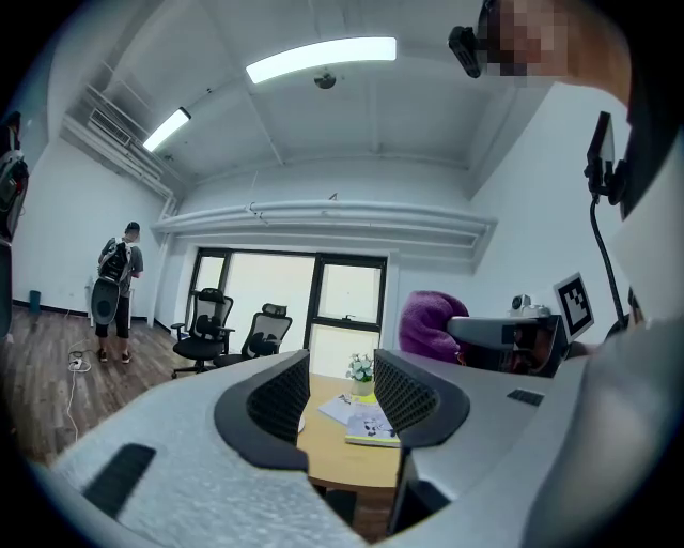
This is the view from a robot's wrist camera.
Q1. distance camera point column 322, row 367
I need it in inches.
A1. 76.2

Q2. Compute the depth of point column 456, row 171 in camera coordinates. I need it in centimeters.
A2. 181.2

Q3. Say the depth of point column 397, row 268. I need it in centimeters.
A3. 177.2

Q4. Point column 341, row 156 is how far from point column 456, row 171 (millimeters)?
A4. 1681

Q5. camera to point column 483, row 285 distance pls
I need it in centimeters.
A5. 142.0

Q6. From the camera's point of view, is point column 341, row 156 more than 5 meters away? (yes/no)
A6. no

